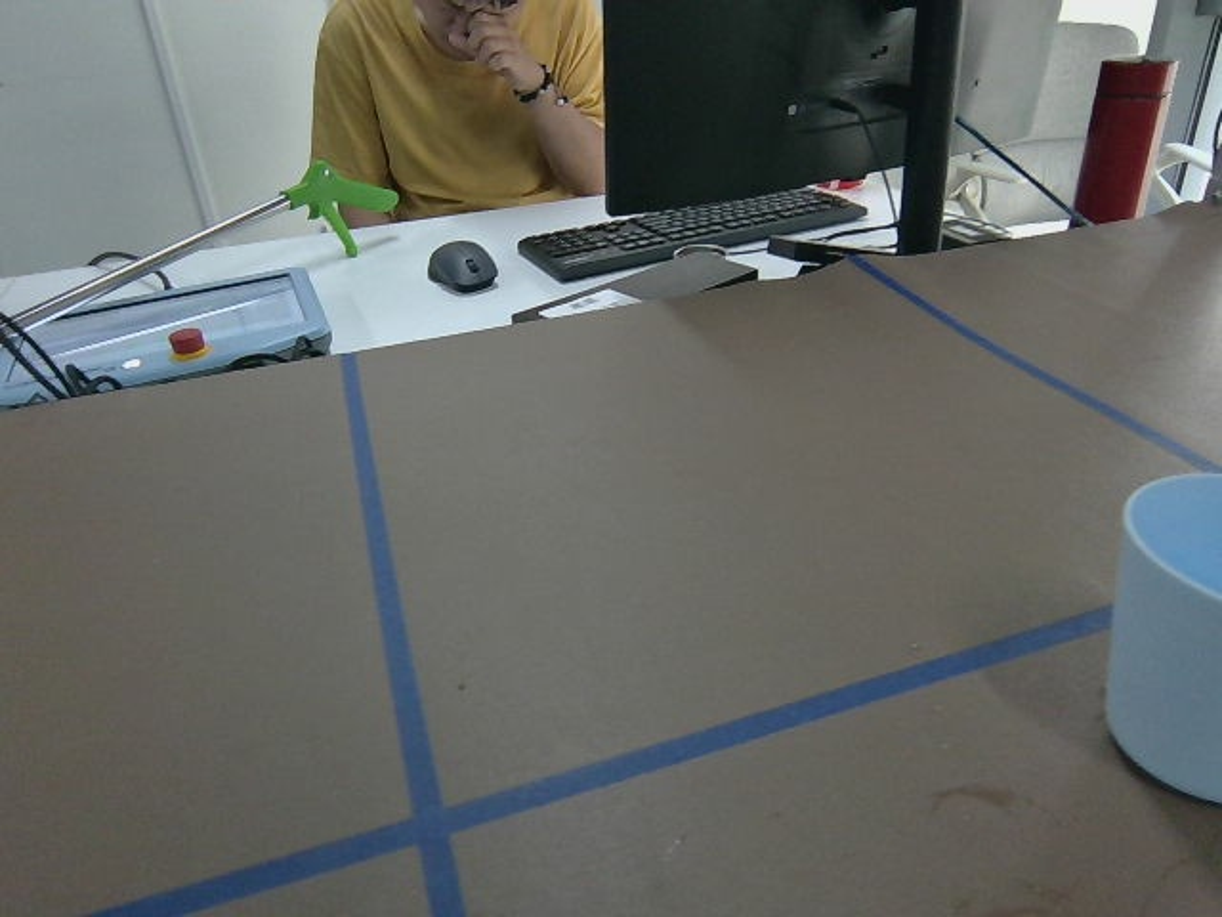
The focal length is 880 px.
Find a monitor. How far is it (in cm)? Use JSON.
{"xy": [736, 96], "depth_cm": 71.7}
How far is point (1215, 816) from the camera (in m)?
0.270
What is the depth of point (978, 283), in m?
0.626
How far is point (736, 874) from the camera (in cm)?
26.2
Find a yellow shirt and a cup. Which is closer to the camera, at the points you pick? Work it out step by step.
Yellow shirt: pixel (417, 123), depth: about 110.8 cm
Cup: pixel (1165, 663), depth: about 26.5 cm
Depths: 26.5 < 110.8
Answer: cup
